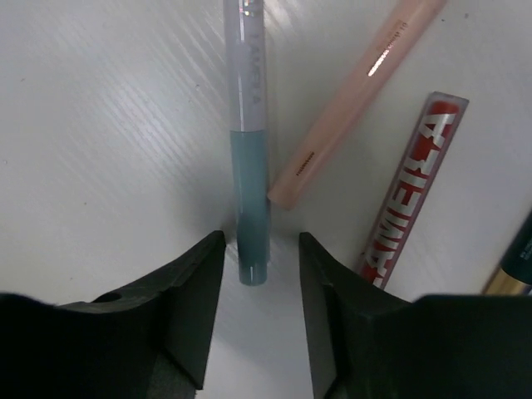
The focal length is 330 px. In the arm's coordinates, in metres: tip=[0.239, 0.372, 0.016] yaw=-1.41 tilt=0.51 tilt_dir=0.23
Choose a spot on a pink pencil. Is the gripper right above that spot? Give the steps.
Pink pencil: at (412, 16)
Going straight down, the gripper lands at: (260, 239)
Offset right in the picture ≈ 0.055 m
Offset up in the picture ≈ 0.089 m
Picture right, in the arm's axes = (cos(yaw), sin(yaw)) = (cos(-1.41), sin(-1.41)) = (0.160, -0.987)
Picture up, in the arm's axes = (-sin(yaw), cos(yaw)) = (0.987, 0.160)
Move = offset right · picture right + offset up · picture up = 0.055 · (0.160, -0.987) + 0.089 · (0.987, 0.160) = (0.097, -0.040) m
Target = tip + move = (0.239, 0.372) + (0.097, -0.040) = (0.336, 0.332) m
Length of the move = √(0.097² + (-0.040)²) = 0.105 m
Lined up (within 0.02 m)? 0.105 ≥ 0.02, so no
